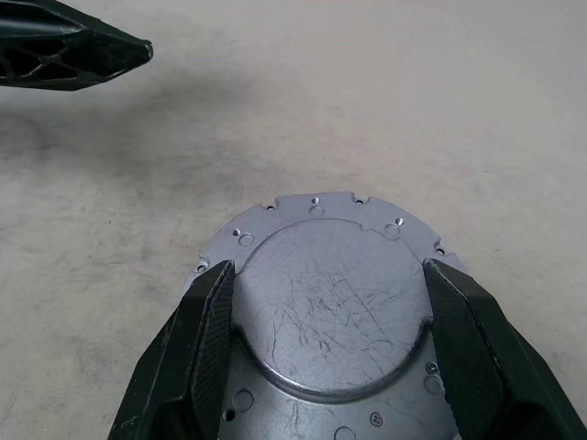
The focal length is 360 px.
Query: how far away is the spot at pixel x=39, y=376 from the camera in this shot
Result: around 0.110 m
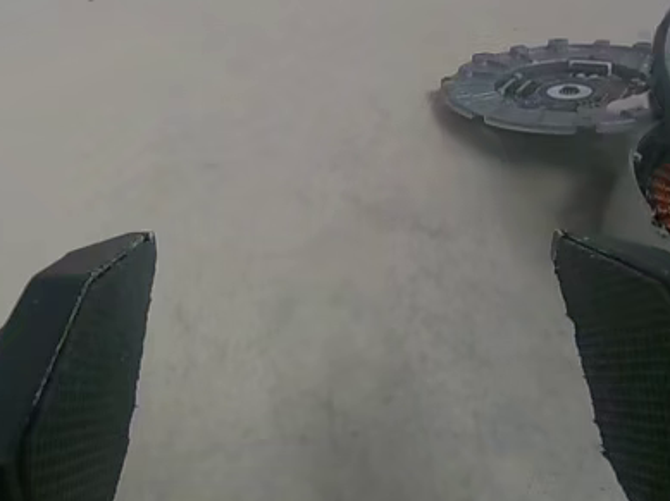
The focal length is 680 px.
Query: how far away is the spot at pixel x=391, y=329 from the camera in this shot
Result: around 0.169 m
